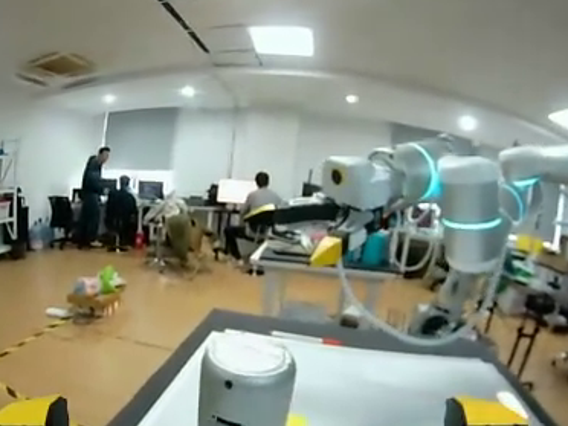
### what is distance of the spot at <246, 361> to the camera
Give it in centimetres. No need to be exact. Write numbers in words.
fourteen centimetres

### which is nearer, the spot at <442, 90> or the spot at <252, 127>
the spot at <442, 90>

### Tell me the distance from the camera to the spot at <74, 57>. Give it in centimetres. No need to be exact. Write numbers in words.
two hundred ninety-five centimetres

